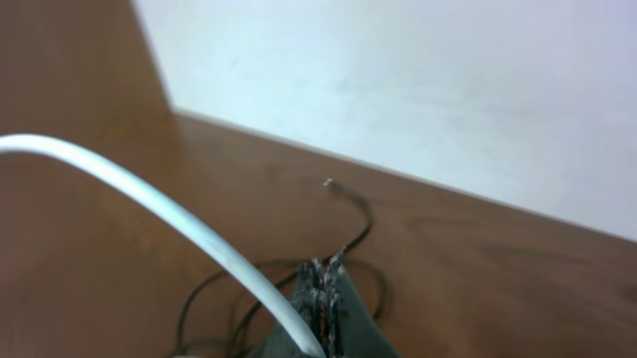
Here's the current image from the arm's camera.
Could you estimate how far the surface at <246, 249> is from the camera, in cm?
Approximately 45.9 cm.
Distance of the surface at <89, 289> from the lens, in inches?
It's about 16.8 in away.
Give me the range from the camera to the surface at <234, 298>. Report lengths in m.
The camera is 0.392 m from the surface at <234, 298>.
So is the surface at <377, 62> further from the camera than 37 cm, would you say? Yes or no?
yes
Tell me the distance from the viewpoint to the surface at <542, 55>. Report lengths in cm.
It's about 36.2 cm away.
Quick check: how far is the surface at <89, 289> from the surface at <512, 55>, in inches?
It's about 24.2 in.
